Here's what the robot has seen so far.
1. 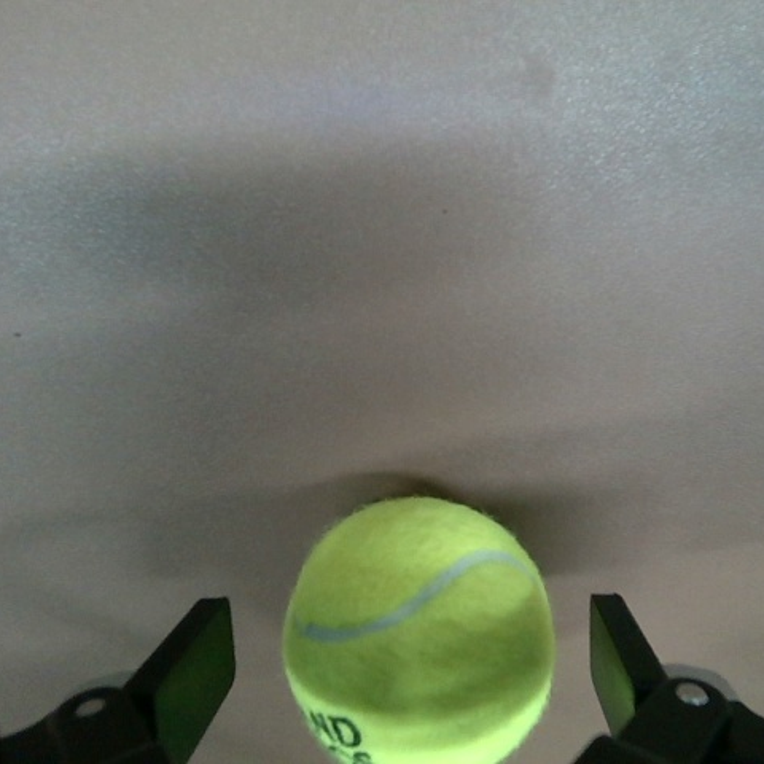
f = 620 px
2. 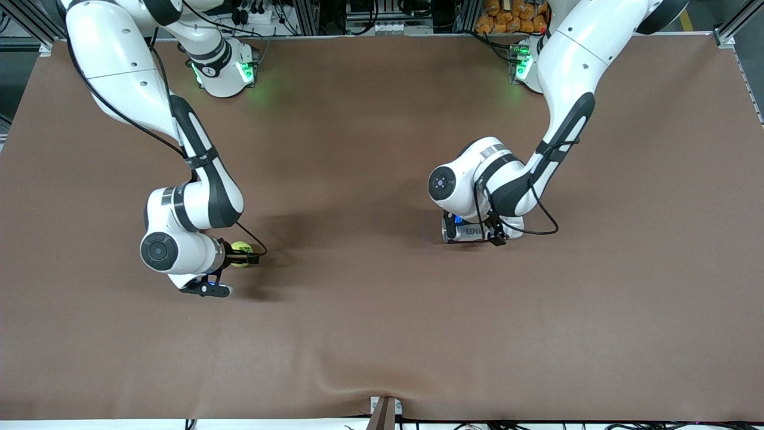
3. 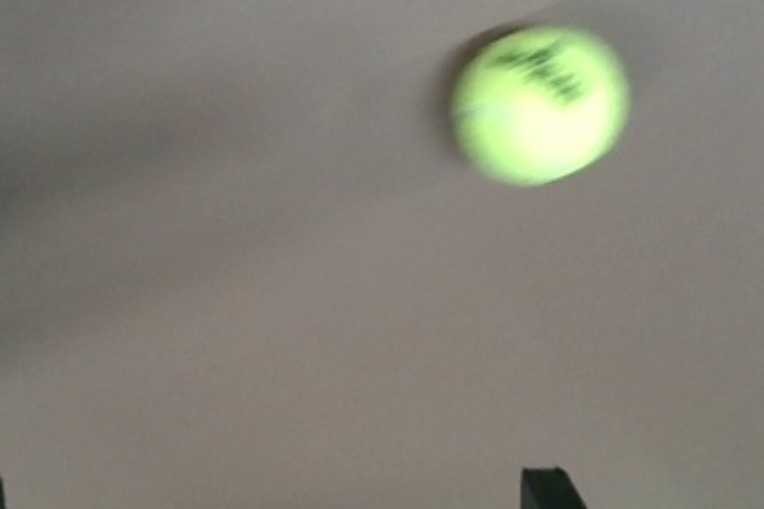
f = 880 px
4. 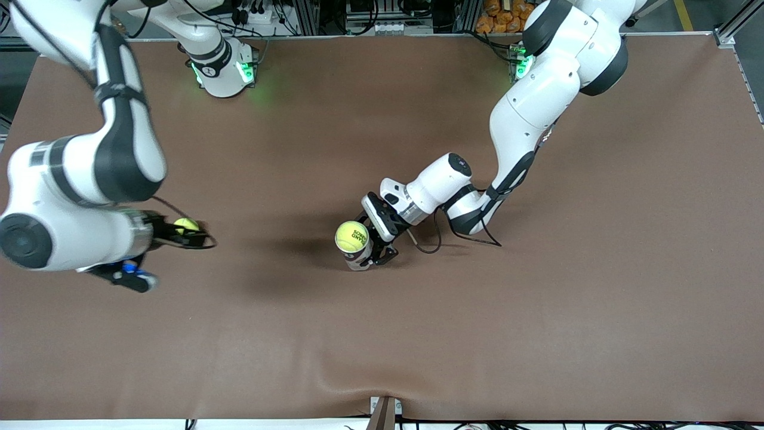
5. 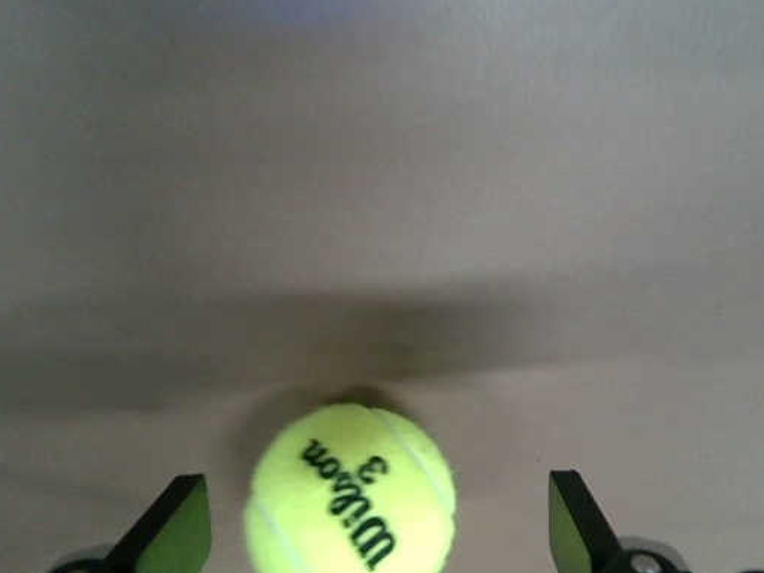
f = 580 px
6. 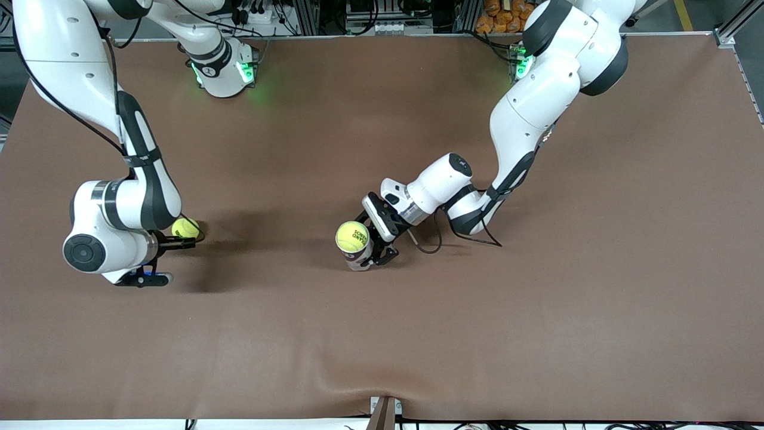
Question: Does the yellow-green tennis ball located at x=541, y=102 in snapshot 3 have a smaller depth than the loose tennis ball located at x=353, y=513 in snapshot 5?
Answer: Nope

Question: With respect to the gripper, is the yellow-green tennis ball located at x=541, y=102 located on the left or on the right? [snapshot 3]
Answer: right

